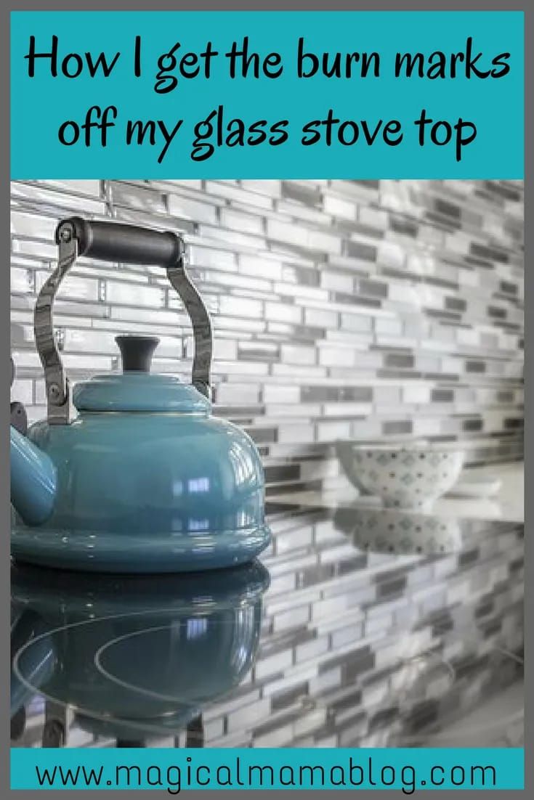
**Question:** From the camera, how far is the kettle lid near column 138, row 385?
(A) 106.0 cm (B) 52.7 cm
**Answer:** (A)

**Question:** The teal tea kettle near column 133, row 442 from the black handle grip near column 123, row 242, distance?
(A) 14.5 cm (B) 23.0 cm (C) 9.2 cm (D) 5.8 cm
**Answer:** (A)

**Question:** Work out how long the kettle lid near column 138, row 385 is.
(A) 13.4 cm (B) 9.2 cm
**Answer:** (B)

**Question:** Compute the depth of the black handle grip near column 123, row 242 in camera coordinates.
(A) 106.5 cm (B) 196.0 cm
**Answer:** (A)

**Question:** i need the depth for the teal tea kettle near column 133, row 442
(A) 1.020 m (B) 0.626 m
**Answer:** (A)

